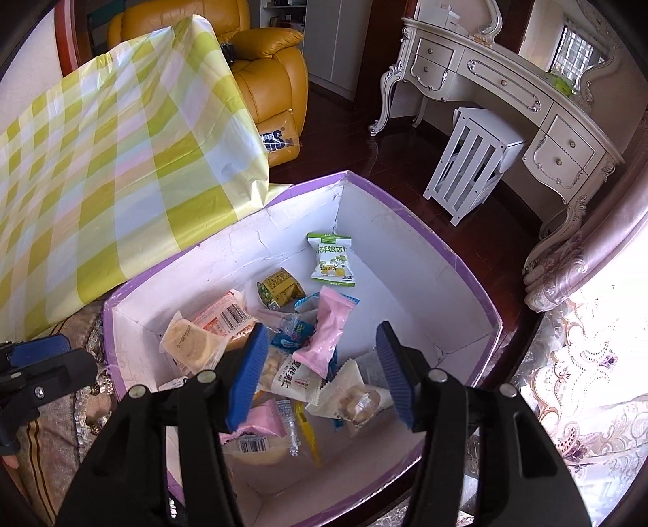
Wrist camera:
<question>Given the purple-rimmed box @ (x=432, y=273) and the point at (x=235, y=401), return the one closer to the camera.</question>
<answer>point at (x=235, y=401)</answer>
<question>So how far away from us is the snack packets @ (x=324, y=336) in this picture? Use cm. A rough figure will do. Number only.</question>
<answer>23</answer>
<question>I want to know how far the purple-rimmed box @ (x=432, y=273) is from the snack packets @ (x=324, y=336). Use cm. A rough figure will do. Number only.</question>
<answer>13</answer>
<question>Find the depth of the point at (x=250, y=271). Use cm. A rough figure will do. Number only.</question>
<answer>31</answer>
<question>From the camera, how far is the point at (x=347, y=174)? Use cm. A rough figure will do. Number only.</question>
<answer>27</answer>
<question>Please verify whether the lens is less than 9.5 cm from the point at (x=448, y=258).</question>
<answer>no</answer>
